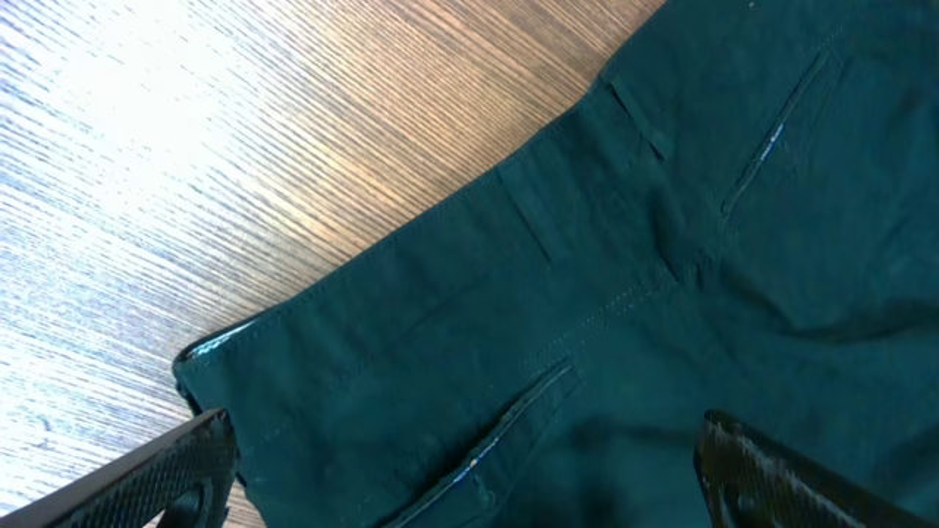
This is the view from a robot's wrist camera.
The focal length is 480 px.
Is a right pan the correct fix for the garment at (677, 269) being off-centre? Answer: Yes.
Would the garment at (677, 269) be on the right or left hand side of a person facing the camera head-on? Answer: Left.
